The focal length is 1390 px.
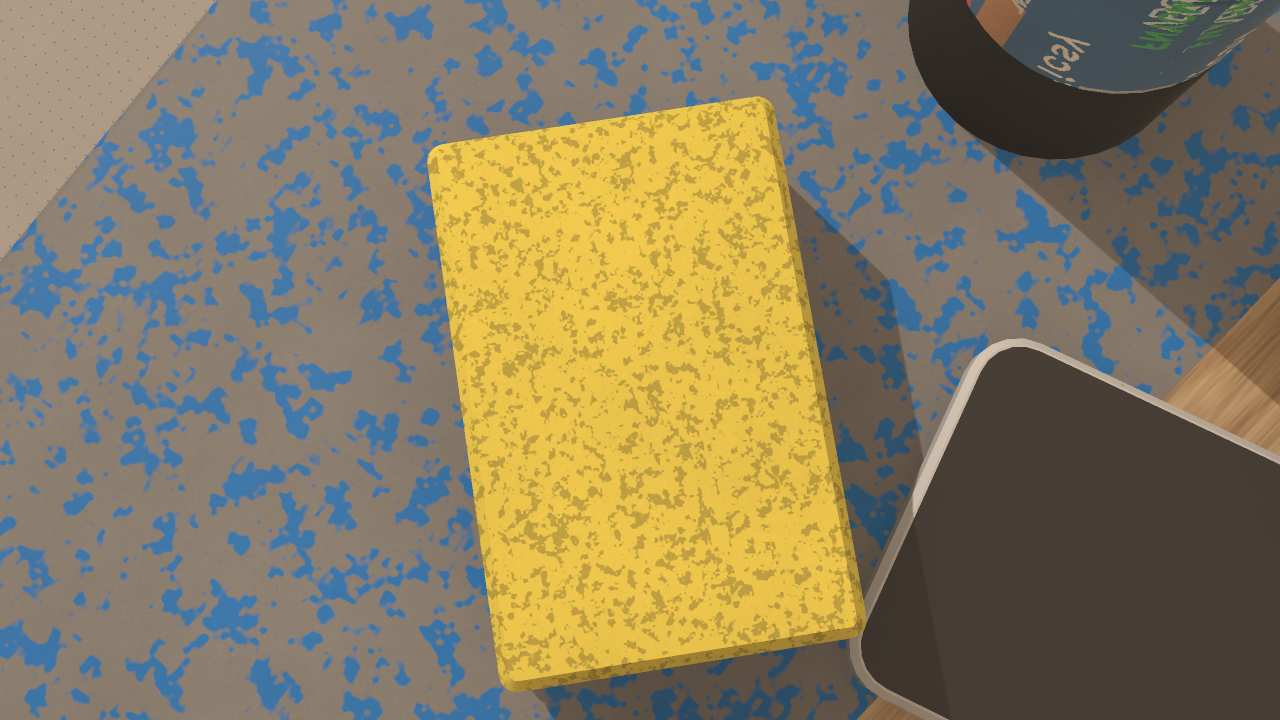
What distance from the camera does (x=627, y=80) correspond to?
294 millimetres

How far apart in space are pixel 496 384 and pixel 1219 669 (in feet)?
0.486

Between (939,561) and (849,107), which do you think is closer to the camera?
(939,561)

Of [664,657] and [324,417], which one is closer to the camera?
[664,657]

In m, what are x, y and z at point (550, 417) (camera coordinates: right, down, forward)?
(-0.016, 0.010, 0.249)

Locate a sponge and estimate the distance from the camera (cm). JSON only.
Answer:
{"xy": [642, 395], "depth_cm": 25.0}

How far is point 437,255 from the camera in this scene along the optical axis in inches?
11.34

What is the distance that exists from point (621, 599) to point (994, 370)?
0.089 metres

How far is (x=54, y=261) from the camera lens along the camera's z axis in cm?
28.8

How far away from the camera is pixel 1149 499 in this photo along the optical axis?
0.892ft

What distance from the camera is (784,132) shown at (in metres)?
0.292

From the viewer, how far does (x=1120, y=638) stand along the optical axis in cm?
26.8

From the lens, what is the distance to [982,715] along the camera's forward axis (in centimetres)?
26.5

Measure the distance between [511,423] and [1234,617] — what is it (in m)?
0.144

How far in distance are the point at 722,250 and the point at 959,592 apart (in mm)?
81

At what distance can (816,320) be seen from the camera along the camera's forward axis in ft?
0.938

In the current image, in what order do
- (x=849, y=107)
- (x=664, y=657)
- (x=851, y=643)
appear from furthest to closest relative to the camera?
1. (x=849, y=107)
2. (x=851, y=643)
3. (x=664, y=657)

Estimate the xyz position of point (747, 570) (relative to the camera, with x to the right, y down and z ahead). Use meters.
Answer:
(0.019, 0.037, 0.245)
